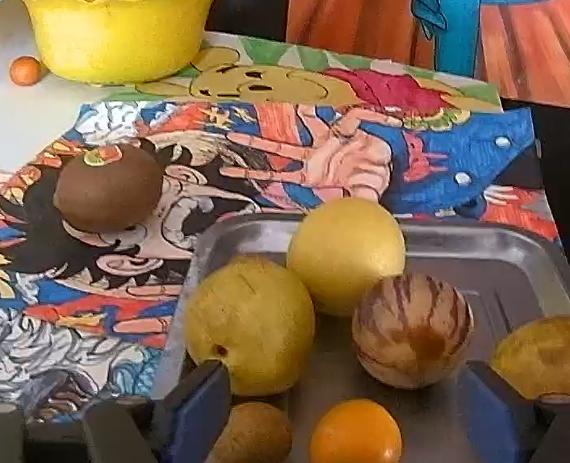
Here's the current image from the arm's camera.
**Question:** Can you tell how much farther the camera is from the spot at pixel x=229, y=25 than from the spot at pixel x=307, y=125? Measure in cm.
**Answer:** The depth gap between the spot at pixel x=307, y=125 and the farther spot at pixel x=229, y=25 is 46.8cm.

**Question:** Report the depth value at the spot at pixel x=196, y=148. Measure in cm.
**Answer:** The depth at the spot at pixel x=196, y=148 is 45.5cm.

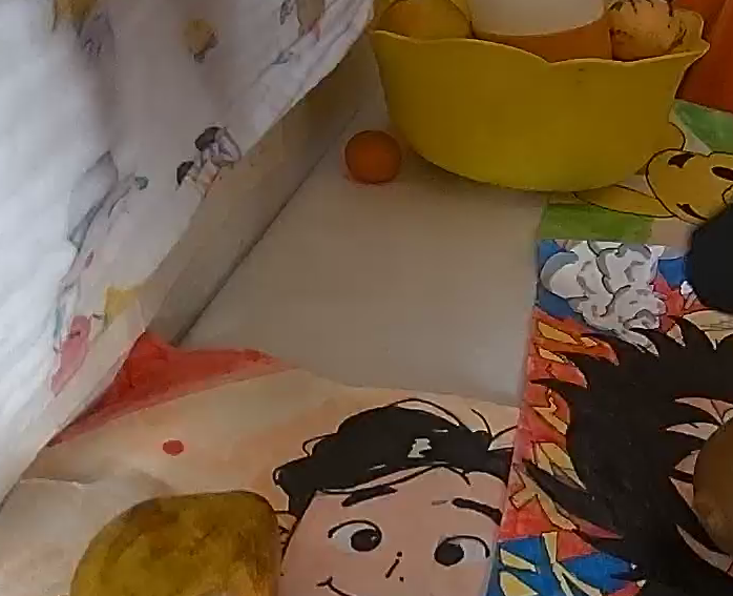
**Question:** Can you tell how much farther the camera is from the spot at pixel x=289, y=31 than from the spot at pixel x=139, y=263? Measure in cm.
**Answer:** The depth gap between the spot at pixel x=139, y=263 and the farther spot at pixel x=289, y=31 is 8.9cm.

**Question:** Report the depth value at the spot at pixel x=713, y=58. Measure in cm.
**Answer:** The depth at the spot at pixel x=713, y=58 is 75.4cm.

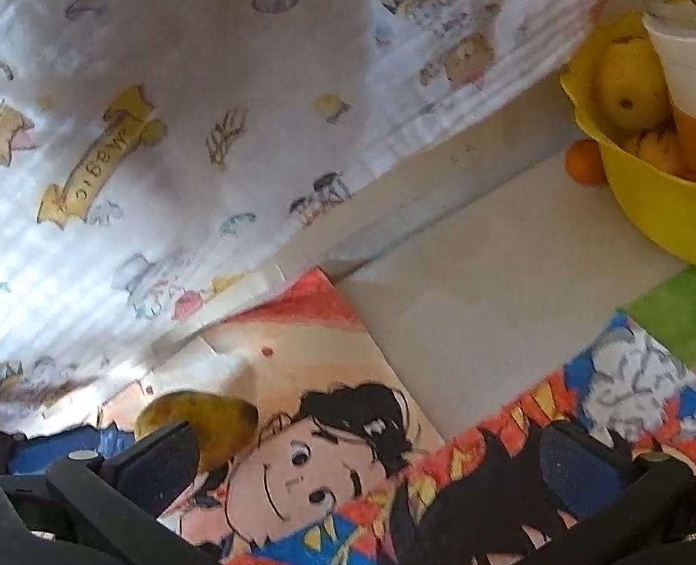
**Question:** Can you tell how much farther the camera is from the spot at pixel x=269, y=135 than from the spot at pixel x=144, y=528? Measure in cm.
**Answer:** The depth gap between the spot at pixel x=144, y=528 and the farther spot at pixel x=269, y=135 is 21.4cm.

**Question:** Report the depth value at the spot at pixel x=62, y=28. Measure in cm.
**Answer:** The depth at the spot at pixel x=62, y=28 is 17.3cm.

